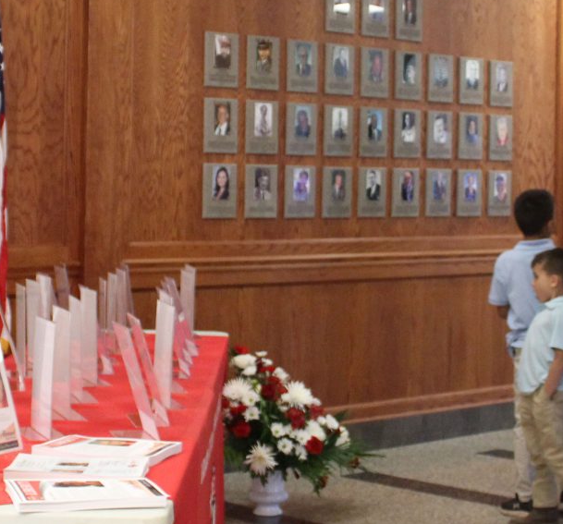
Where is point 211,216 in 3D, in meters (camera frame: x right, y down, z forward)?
(-0.35, -0.23, 7.28)

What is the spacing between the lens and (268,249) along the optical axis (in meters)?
7.55

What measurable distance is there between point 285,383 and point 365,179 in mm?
2072

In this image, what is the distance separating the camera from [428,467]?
7.56 meters

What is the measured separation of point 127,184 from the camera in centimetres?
686

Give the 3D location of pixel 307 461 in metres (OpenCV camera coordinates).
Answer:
(0.11, 0.86, 6.16)

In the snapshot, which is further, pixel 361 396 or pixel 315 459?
pixel 361 396

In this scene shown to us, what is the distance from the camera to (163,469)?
11.1 ft

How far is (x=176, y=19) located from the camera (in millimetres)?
7126

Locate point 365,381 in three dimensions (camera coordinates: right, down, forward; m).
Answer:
(0.47, 0.67, 8.09)

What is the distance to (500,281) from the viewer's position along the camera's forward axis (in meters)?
6.29

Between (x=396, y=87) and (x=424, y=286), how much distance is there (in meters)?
1.17

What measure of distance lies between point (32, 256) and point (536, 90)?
3.87 m

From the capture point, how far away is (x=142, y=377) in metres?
3.96

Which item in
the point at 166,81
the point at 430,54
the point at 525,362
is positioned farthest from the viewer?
the point at 430,54

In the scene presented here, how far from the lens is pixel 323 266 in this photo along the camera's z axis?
7807 mm

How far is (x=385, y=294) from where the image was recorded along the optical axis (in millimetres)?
8182

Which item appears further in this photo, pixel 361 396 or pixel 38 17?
pixel 361 396

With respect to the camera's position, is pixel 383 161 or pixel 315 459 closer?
pixel 315 459

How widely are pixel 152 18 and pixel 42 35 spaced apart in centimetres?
64

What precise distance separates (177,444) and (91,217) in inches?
127

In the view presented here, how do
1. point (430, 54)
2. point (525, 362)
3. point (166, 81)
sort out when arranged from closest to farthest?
point (525, 362)
point (166, 81)
point (430, 54)

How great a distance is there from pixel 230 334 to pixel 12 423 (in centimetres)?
386
